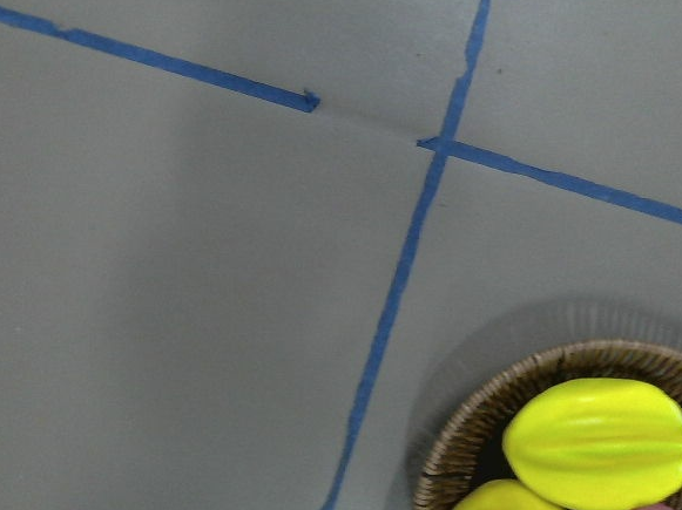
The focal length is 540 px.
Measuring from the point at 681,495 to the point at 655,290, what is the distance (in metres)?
0.135

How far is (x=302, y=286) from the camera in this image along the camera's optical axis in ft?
1.191

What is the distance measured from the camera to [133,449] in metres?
0.366

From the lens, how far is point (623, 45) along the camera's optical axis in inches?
14.17

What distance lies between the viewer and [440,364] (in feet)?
1.196

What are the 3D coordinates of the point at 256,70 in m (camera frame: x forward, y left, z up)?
(0.358, 0.056, 0.123)

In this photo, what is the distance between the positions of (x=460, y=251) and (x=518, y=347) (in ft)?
0.245

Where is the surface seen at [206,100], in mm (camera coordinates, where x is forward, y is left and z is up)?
(358, 90, 103)

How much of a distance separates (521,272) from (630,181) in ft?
0.311

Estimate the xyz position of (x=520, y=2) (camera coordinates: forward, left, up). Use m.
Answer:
(0.358, -0.119, 0.167)

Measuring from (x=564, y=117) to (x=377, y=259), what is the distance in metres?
0.156

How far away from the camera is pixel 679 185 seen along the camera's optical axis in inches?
14.30

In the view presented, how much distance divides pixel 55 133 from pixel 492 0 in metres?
0.303

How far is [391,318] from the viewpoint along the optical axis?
1.193ft

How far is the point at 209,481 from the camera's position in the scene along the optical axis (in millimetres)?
366

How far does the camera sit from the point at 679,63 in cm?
36.1

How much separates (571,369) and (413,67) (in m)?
0.215

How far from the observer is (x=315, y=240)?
362 mm
